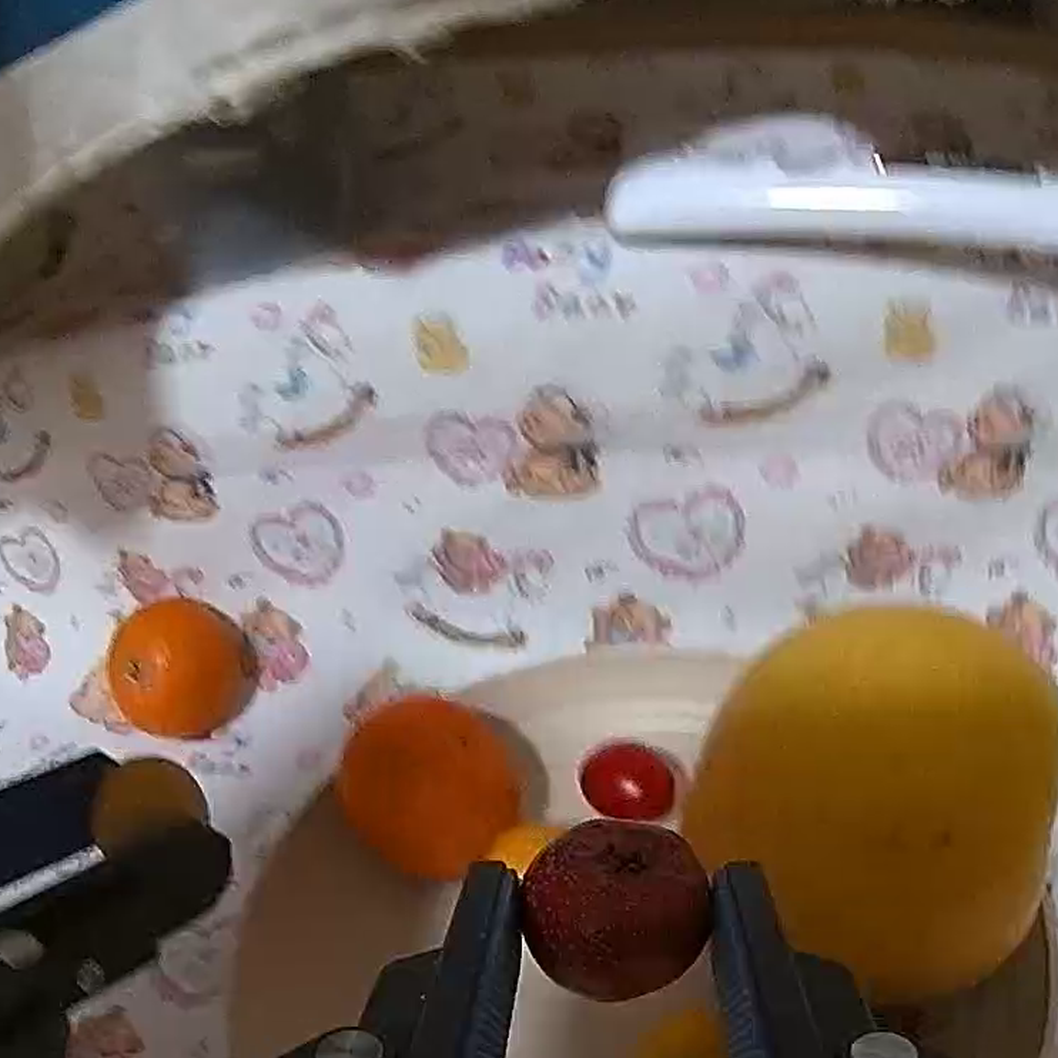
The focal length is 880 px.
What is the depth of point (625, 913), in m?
0.11
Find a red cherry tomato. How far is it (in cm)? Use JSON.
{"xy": [626, 782], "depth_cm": 23.7}
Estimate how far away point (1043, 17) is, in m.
0.28
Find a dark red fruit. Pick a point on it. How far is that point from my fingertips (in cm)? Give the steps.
Where the fingertips would meet: pixel (622, 901), depth ≈ 12.9 cm
Dark red fruit: pixel (610, 897), depth ≈ 11.5 cm
Ahead = object depth − fingertip depth = 11.5 − 12.9 = -1.4 cm
Right of the fingertips ≈ -0.2 cm
Down from the fingertips ≈ -0.5 cm
Total distance = √(ahead² + right² + down²) = √((-1.4)² + (-0.2)² + (-0.5)²) = 1.5 cm
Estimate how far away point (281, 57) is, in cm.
14.2
